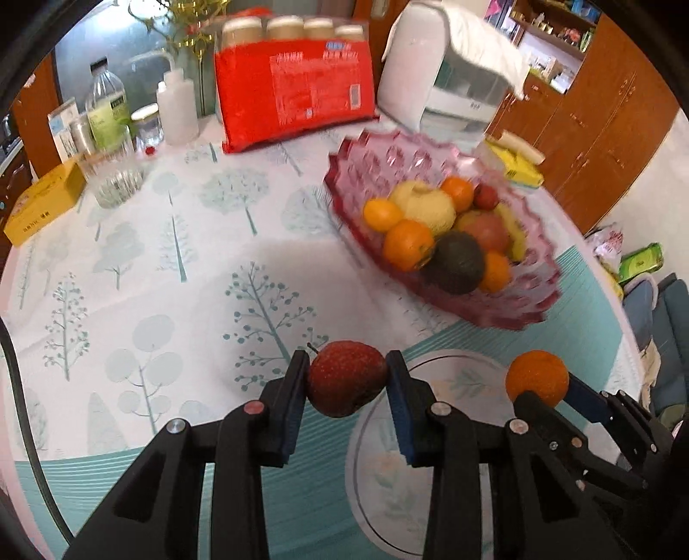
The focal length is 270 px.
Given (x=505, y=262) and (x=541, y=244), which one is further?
(x=541, y=244)

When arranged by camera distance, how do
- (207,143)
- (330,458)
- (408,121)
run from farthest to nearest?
(408,121) → (207,143) → (330,458)

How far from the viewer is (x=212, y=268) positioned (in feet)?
0.74

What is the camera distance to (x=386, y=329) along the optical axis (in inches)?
9.00

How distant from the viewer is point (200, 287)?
8.46 inches

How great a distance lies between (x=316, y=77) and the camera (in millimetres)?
292

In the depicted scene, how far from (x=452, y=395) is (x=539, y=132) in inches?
79.74

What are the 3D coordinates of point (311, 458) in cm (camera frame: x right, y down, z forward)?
(-2.3, 12.2, 16.5)

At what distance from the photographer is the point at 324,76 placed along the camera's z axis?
0.978 feet

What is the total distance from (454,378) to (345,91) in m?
0.43

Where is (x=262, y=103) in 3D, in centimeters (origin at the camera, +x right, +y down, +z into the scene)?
(-10.6, -24.8, 27.4)

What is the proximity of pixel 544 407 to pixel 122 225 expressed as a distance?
0.42 meters

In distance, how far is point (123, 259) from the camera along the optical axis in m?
0.21

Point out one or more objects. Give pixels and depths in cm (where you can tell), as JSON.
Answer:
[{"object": "white appliance", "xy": [435, 82], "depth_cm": 32.5}, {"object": "yellow box", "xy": [42, 202]}, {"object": "small dark red fruit", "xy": [345, 379], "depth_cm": 9.9}, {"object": "pink glass fruit bowl", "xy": [357, 172]}]

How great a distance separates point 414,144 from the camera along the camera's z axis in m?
0.30

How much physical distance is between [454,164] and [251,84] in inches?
11.55

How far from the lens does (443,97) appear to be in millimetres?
350

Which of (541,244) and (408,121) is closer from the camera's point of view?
(541,244)
